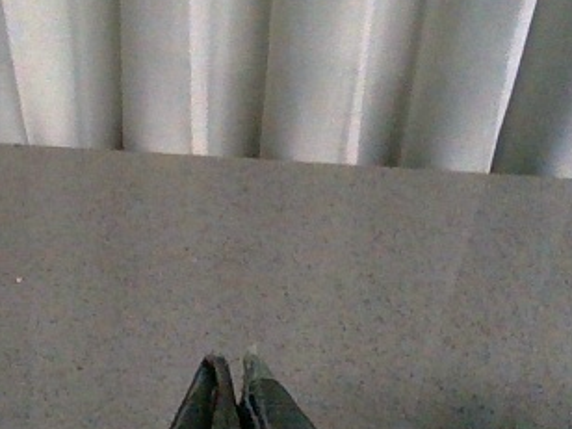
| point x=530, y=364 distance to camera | 48.8 cm. |
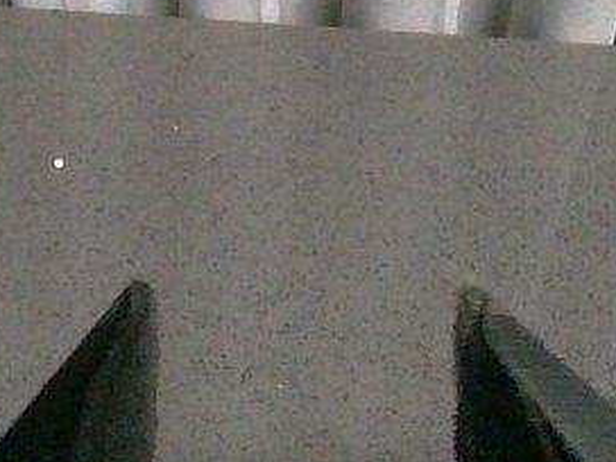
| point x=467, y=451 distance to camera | 9.9 cm. |
